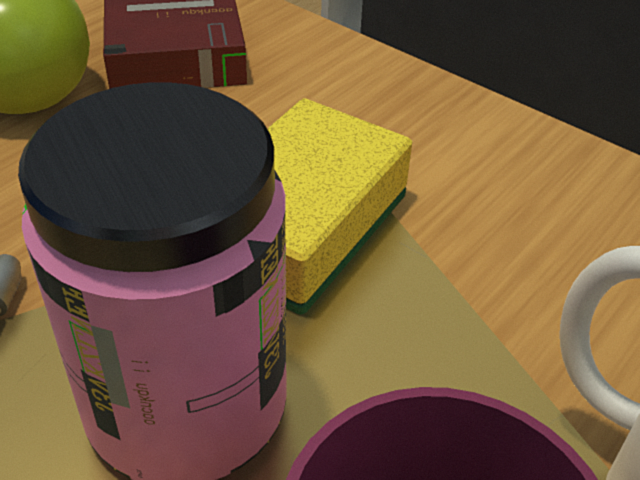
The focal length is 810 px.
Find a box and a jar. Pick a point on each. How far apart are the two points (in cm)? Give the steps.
Box: pixel (174, 42), depth ≈ 44.7 cm
Jar: pixel (163, 274), depth ≈ 21.1 cm
Difference in the image plane ≈ 12.5 cm
Depth difference = 44.7 − 21.1 = 23.6 cm
Straight-line distance = √(difference in the image plane² + depth difference²) = √(12.5² + 23.6²) = 26.7 cm
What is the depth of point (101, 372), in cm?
23.7
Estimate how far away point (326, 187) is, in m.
0.348
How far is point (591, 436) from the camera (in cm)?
30.3
